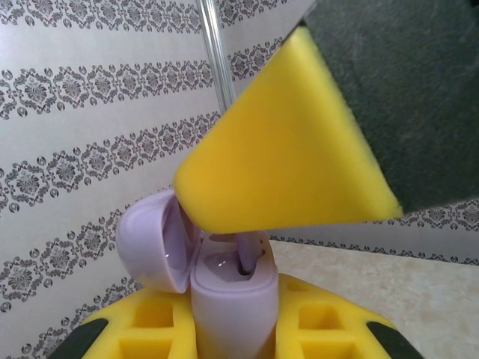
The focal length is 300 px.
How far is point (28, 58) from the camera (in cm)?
45.8
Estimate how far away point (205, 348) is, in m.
0.063
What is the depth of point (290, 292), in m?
0.073
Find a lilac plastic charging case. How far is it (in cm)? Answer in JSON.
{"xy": [159, 241], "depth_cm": 6.0}
